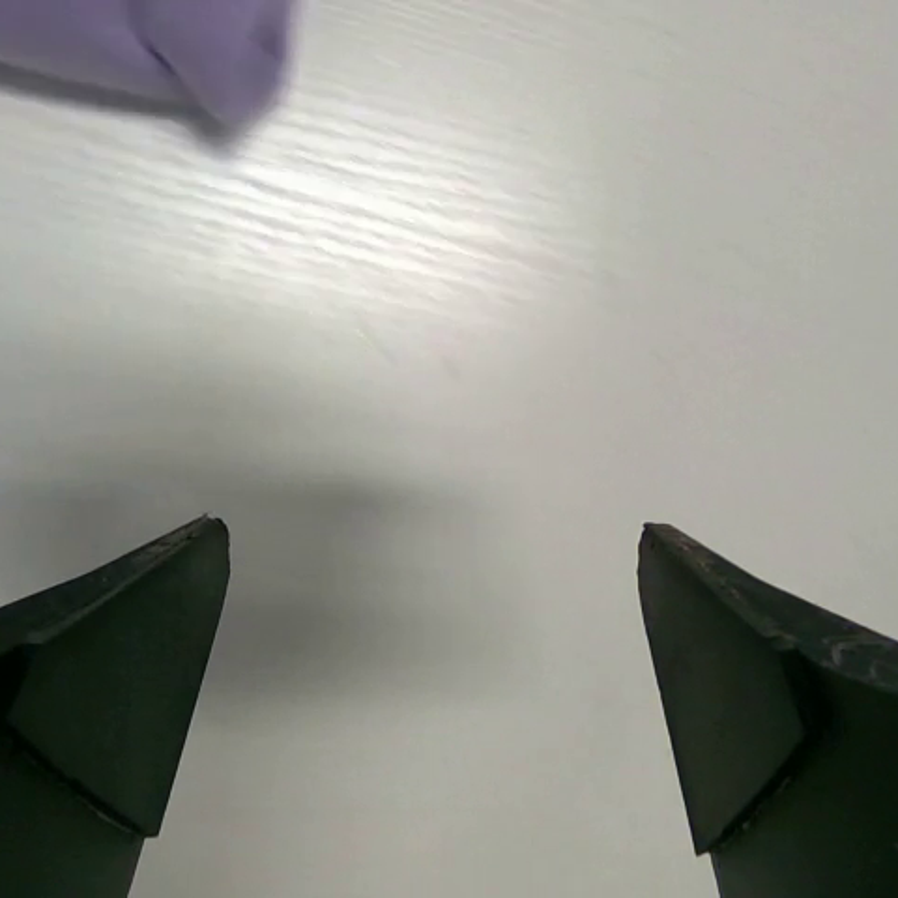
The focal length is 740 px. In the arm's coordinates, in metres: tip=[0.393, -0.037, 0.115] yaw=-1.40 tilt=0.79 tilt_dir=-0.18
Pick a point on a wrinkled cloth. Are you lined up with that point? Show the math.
Wrinkled cloth: pixel (204, 55)
Where the gripper would land if lowered vertically: (341, 460)
Error right in the picture ≈ -0.037 m
Error up in the picture ≈ 0.119 m
Picture right, in the arm's axes = (cos(yaw), sin(yaw)) = (cos(-1.40), sin(-1.40)) = (0.170, -0.985)
Picture up, in the arm's axes = (-sin(yaw), cos(yaw)) = (0.985, 0.170)
Move = error right × picture right + error up × picture up = -0.037 × (0.170, -0.985) + 0.119 × (0.985, 0.170) = (0.111, 0.057) m
Target = tip + move = (0.393, -0.037) + (0.111, 0.057) = (0.504, 0.020) m
Length of the move = √(0.111² + 0.057²) = 0.125 m
Lined up (within 0.02 m)? 0.125 ≥ 0.02, so no
